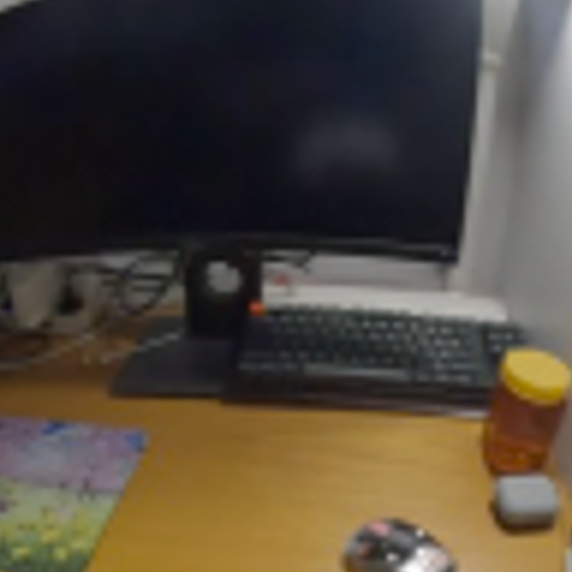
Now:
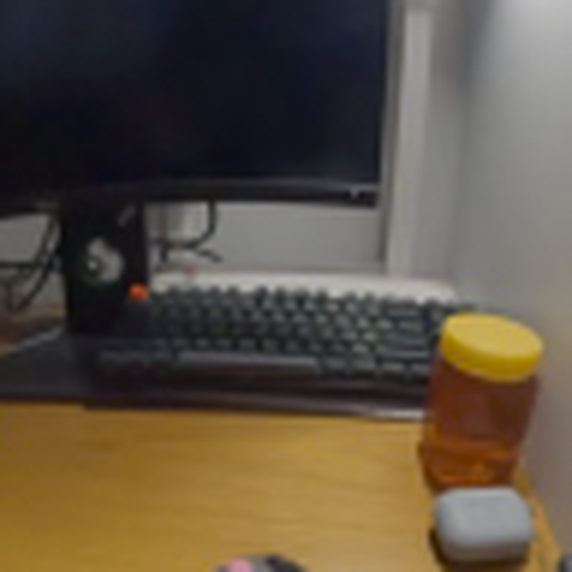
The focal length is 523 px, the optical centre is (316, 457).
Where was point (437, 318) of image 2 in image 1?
[494, 341]
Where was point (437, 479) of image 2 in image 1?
[496, 466]
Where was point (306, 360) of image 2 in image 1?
[400, 373]
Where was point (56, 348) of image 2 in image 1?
[180, 348]
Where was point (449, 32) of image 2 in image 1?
[507, 85]
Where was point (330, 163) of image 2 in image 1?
[425, 230]
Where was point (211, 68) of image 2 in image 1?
[334, 147]
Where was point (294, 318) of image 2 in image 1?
[387, 337]
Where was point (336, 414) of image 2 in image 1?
[419, 413]
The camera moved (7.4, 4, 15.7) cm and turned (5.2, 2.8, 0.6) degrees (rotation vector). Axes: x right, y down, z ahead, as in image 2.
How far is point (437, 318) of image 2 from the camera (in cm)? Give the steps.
Same point in image 1: (494, 341)
Lens distortion: too large to triangulate
Depth ≈ 48.6 cm
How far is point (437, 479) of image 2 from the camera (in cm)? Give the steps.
Same point in image 1: (496, 466)
Lens distortion: too large to triangulate
Depth ≈ 38.7 cm
